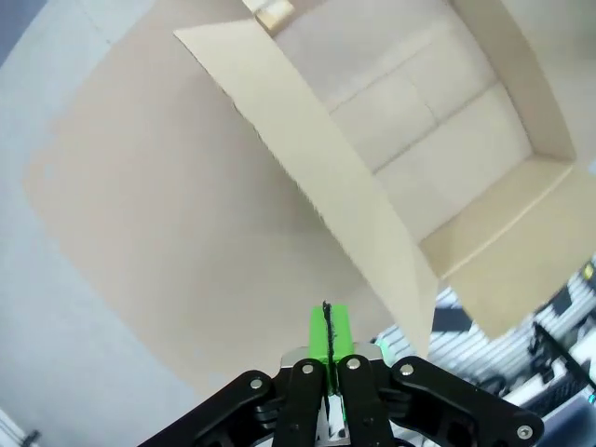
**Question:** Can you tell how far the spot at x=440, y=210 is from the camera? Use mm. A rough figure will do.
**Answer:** The scene depth at the spot at x=440, y=210 is 452 millimeters.

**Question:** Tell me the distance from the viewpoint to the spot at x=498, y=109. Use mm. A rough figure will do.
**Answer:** The distance from the camera to the spot at x=498, y=109 is 403 millimeters.

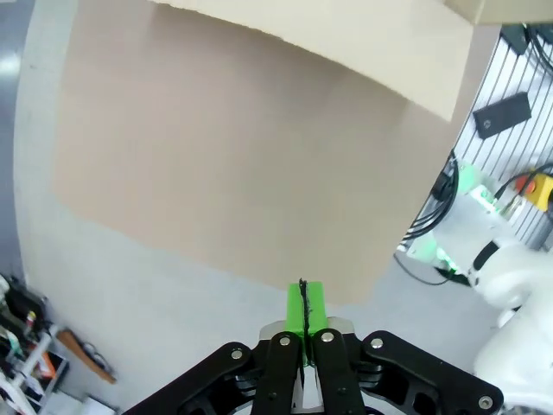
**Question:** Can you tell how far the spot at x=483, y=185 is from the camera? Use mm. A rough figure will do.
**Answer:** The scene depth at the spot at x=483, y=185 is 548 millimeters.

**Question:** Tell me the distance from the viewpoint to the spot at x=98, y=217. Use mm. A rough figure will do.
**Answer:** The distance from the camera to the spot at x=98, y=217 is 486 millimeters.

